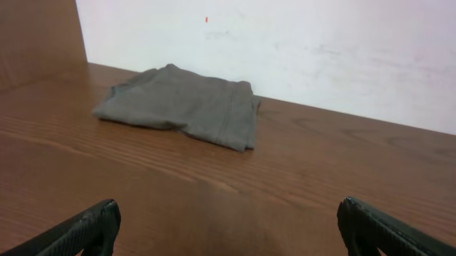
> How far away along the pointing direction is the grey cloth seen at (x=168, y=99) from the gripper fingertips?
39.5 cm
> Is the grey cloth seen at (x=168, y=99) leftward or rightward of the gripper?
left
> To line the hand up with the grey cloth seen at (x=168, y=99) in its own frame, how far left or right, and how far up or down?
left 13.0 cm, then down 8.7 cm
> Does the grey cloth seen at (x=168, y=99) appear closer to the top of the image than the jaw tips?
yes
